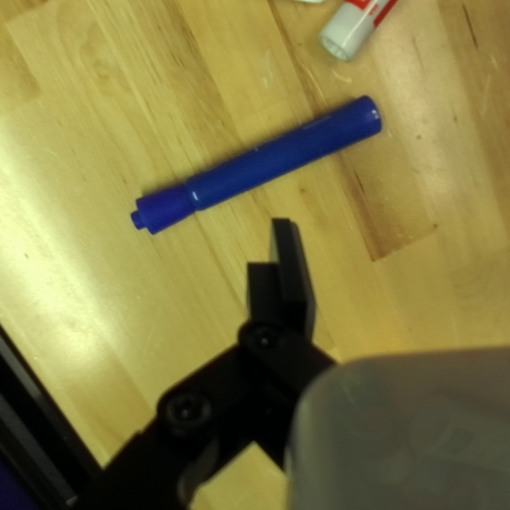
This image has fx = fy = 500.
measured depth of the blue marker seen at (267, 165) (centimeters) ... 22.3
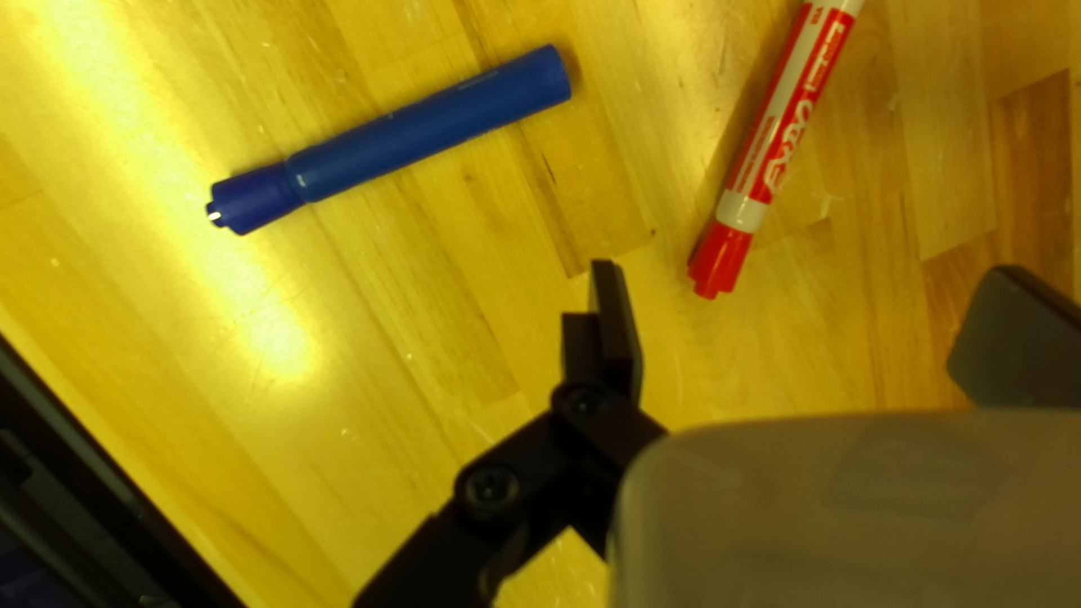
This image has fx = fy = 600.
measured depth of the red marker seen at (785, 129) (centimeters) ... 20.4
